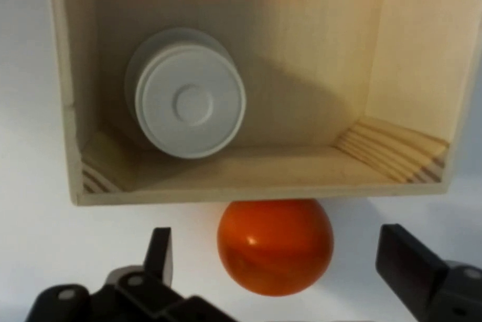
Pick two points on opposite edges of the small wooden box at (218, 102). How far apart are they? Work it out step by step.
Actual size: about 13.1 cm
Edge pixels: (61, 102), (468, 102)
Size in pixels = 468 - 61 = 407 px
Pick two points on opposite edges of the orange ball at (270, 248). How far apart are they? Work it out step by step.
Actual size: about 4.9 cm
Edge pixels: (217, 250), (333, 246)
Size in pixels = sqrt((333 - 217)^2 + (250 - 246)^2) = 116 px
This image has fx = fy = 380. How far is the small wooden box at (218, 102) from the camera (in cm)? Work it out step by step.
Depth = focal length * actual size / size in pixels = 380 * 13.1 / 407 = 12.2 cm
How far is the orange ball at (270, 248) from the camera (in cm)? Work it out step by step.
Depth = focal length * actual size / size in pixels = 380 * 4.9 / 116 = 16.1 cm
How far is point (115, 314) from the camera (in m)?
0.111
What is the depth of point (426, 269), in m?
0.126
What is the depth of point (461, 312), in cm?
9.1
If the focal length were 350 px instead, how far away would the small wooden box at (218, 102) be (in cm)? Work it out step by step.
Depth = focal length * actual size / size in pixels = 350 * 13.1 / 407 = 11.3 cm
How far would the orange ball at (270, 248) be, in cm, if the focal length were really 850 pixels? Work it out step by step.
Depth = focal length * actual size / size in pixels = 850 * 4.9 / 116 = 35.9 cm
